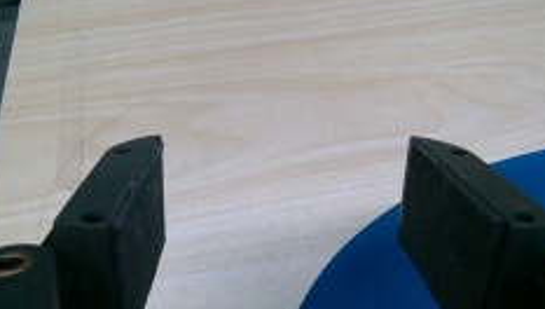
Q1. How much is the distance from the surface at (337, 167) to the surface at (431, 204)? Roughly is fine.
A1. about 9 centimeters

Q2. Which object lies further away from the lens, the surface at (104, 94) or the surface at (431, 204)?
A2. the surface at (104, 94)

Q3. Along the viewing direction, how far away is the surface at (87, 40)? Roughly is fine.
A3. about 23 centimeters

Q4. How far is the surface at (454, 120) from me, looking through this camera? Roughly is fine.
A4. about 20 centimeters

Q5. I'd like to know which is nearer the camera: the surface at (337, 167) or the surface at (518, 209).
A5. the surface at (518, 209)

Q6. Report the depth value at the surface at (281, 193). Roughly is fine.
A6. about 18 centimeters

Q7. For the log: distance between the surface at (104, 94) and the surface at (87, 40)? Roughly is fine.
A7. about 4 centimeters

